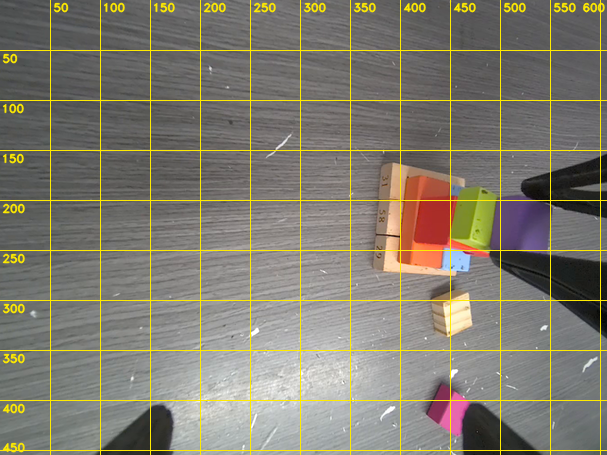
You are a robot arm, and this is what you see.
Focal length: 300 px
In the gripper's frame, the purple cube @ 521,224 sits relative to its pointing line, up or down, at 0.026m up.
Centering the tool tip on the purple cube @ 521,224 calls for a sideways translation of 0.119m to the right.
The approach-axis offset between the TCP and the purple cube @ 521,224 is 0.094m.
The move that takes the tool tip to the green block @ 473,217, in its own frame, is 0.095m to the right, 0.027m up and 0.101m forward.
